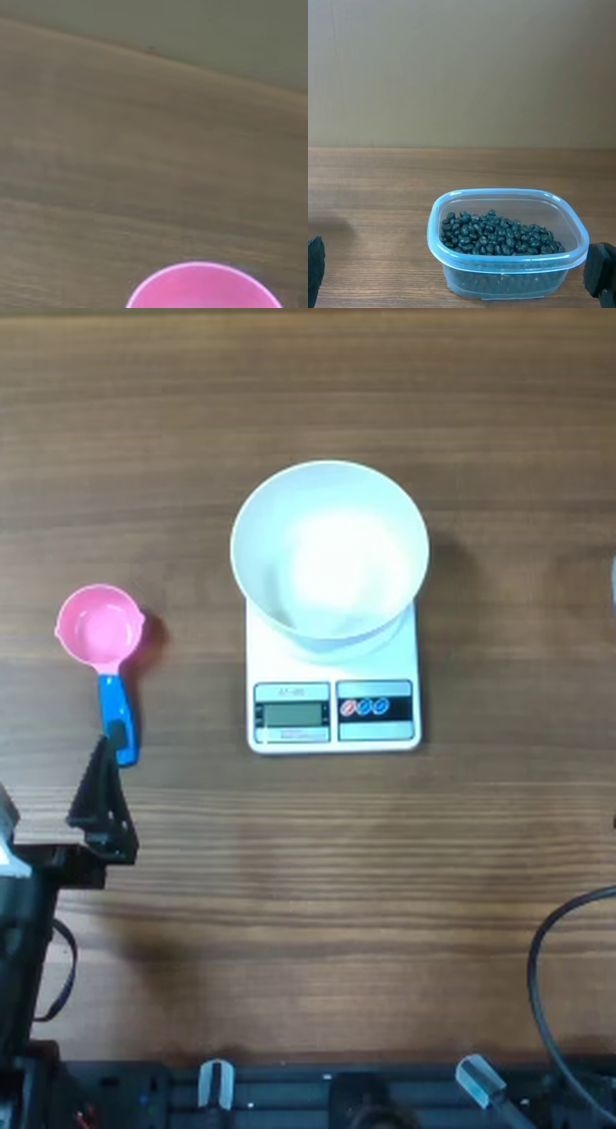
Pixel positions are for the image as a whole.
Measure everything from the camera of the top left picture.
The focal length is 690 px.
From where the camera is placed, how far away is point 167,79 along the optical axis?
58.4 centimetres

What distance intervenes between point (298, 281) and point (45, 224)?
142mm

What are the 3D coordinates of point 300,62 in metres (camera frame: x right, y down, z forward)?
(0.132, -0.083, 0.610)

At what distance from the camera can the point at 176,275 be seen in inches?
12.62

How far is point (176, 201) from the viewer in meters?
0.43

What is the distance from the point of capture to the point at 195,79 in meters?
0.59

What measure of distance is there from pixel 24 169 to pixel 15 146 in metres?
0.03

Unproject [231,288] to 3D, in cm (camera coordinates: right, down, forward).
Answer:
(3.6, 6.2, 32.0)

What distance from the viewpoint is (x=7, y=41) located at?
58.2cm

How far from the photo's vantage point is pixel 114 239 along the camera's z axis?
0.39m

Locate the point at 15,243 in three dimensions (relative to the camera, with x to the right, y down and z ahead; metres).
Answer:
(-0.067, 0.046, 0.376)

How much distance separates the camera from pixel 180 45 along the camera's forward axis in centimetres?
62.1

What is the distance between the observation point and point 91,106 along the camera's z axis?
20.33 inches

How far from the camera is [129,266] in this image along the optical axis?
14.73 inches
